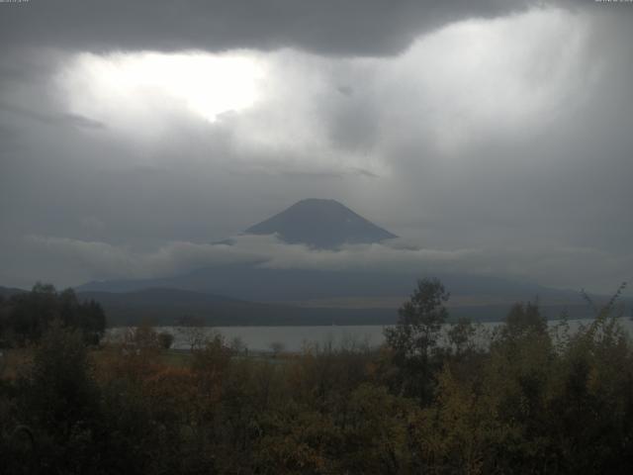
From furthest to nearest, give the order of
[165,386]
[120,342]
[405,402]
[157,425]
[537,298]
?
[120,342]
[537,298]
[165,386]
[405,402]
[157,425]

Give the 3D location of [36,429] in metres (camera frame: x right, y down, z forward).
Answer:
(-4.25, 2.91, 10.60)

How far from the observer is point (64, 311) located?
213 ft

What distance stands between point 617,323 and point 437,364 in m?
18.2

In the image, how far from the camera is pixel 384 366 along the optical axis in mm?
29734

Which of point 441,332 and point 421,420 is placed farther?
point 441,332

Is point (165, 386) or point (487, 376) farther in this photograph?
point (165, 386)

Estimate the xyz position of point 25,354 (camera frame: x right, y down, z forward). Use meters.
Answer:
(-11.71, 4.71, 28.14)

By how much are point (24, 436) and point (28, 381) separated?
1609 mm

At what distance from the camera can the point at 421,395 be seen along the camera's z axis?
31.4 metres

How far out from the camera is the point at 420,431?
13797 mm

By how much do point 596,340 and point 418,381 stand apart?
18.0 m

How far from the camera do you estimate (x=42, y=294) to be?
67.4 meters

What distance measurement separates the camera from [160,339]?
115 feet

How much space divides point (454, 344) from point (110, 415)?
2554cm

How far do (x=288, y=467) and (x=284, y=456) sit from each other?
0.35 metres

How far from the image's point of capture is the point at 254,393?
65.5 feet

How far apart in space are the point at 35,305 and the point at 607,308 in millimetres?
58791

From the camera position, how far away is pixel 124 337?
33.1m

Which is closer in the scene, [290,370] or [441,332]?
[290,370]

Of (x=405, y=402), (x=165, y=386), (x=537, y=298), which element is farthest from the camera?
(x=537, y=298)

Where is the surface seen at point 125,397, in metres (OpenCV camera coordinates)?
(-3.25, 2.71, 11.89)

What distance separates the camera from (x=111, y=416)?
11.4m
